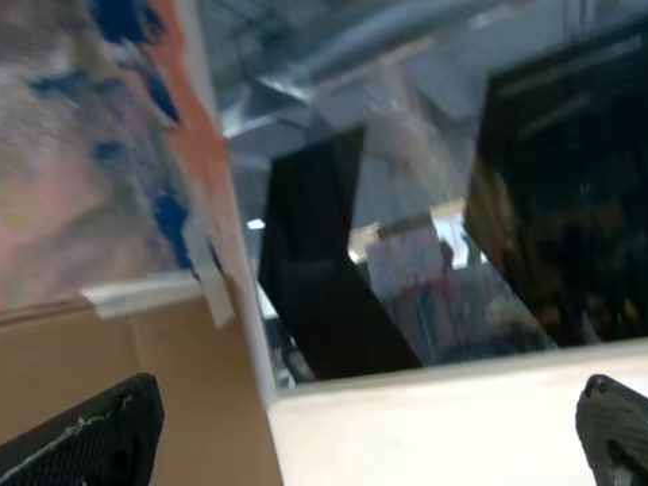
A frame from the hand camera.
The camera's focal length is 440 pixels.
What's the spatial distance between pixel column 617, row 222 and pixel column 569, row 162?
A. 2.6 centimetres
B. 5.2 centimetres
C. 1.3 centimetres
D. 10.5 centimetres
D.
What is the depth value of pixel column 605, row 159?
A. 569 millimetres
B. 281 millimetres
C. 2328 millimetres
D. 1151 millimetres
A.
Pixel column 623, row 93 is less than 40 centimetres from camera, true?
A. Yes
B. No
B.
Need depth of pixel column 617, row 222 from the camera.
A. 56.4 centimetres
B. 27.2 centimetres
A.
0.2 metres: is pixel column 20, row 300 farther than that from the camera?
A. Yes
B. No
A.
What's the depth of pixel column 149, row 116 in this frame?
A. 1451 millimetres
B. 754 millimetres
B.
